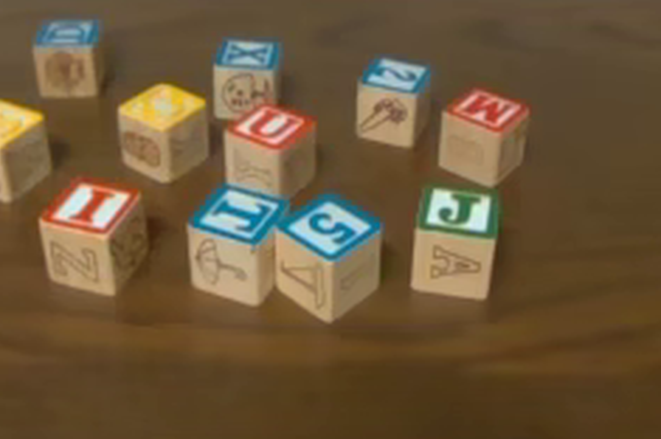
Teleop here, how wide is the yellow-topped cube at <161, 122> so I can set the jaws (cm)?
3.9 centimeters
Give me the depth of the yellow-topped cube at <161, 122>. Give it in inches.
15.7 inches
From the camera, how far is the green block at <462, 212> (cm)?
34.6 centimeters
